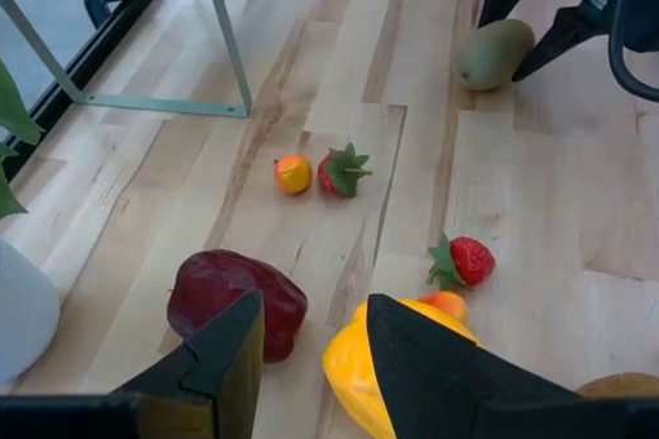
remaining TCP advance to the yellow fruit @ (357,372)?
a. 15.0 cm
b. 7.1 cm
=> b.
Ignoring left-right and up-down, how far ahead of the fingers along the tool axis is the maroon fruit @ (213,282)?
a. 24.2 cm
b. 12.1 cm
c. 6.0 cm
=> b.
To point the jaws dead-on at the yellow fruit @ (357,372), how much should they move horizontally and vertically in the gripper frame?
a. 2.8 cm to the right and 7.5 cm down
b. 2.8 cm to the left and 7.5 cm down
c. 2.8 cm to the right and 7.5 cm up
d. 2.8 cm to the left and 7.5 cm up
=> a.
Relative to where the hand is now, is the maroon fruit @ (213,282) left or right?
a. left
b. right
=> a.
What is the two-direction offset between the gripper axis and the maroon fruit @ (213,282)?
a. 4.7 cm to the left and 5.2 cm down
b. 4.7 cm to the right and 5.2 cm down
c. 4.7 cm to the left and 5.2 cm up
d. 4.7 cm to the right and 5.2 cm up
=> a.
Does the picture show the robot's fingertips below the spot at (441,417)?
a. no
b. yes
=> a.
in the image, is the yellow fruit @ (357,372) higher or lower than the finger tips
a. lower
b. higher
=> a.
